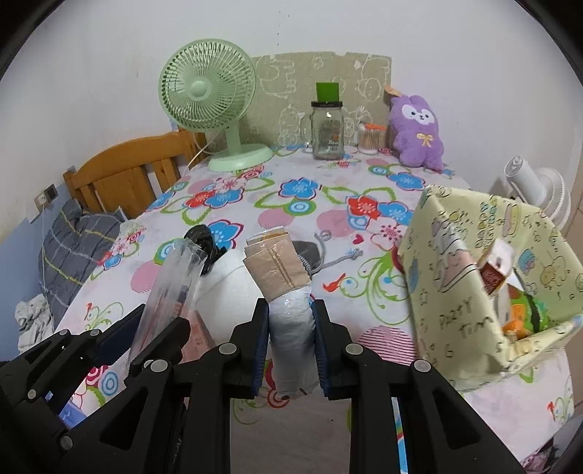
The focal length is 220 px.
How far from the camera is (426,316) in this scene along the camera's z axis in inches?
5.73

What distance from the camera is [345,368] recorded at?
0.073 metres

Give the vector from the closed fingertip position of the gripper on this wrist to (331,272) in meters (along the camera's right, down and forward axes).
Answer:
(0.043, -0.012, 0.107)

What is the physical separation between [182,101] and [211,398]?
0.497 meters

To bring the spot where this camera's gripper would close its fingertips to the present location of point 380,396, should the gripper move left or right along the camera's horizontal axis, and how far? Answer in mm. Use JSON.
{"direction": "right", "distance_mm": 26}

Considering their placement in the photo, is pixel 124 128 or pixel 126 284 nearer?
pixel 126 284

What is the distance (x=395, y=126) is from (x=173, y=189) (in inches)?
22.05

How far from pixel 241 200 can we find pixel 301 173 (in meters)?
0.147

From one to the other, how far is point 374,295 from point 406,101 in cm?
52.7

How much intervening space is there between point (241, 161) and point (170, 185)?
387 millimetres

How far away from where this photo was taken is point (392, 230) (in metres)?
0.280

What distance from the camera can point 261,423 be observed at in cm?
12.9

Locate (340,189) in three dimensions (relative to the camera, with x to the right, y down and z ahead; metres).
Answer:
(0.087, -0.104, 0.373)

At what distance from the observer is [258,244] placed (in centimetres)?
11.3

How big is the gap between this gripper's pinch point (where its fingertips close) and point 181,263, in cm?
8.4

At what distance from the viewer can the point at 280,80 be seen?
484mm

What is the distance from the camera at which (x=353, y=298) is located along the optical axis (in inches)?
8.24

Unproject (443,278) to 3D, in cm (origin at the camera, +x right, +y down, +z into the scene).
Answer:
(10.3, 1.9, 12.4)

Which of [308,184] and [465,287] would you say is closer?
[465,287]

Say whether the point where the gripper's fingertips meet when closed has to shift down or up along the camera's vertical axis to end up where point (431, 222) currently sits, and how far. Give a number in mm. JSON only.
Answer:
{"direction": "up", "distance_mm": 58}

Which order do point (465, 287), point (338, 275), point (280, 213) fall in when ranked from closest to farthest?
point (465, 287) < point (338, 275) < point (280, 213)

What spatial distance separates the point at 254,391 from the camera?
0.220ft

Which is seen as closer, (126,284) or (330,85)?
(126,284)

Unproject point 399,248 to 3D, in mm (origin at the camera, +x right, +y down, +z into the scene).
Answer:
(119, -1, 222)

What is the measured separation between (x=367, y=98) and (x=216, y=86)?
1.303 ft

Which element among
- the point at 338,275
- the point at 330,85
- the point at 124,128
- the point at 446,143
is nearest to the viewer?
the point at 338,275

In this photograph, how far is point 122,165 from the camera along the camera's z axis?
2.178 feet
